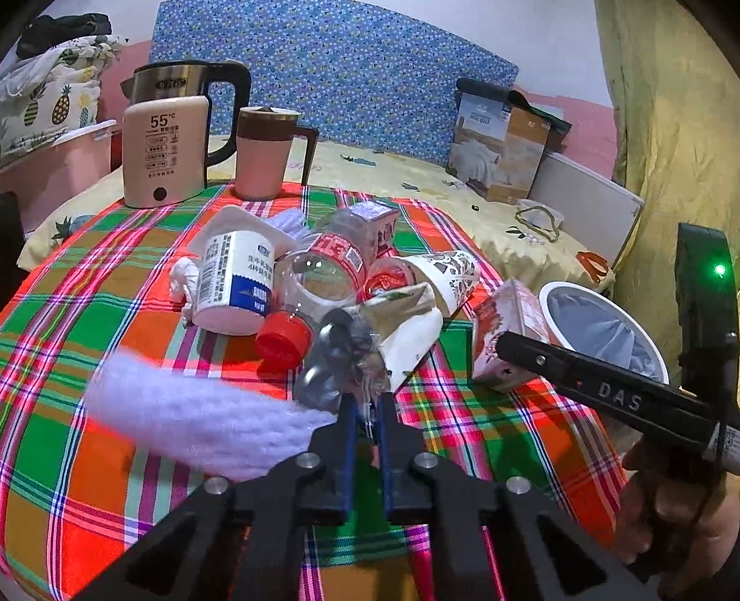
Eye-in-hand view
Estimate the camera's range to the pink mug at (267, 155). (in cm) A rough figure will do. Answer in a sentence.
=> Along the camera's viewing axis, the pink mug at (267, 155) is 36 centimeters out.
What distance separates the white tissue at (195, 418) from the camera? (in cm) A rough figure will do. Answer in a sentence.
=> The white tissue at (195, 418) has a depth from the camera of 10 centimeters.
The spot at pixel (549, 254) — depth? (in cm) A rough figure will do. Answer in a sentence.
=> The distance from the camera to the spot at pixel (549, 254) is 82 centimeters.
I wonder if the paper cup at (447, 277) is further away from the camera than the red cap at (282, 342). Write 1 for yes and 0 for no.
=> 1
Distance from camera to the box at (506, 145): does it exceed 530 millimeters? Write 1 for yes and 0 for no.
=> 1
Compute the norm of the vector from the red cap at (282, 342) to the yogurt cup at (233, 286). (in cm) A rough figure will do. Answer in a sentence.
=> The segment joining the red cap at (282, 342) and the yogurt cup at (233, 286) has a length of 4 centimeters.
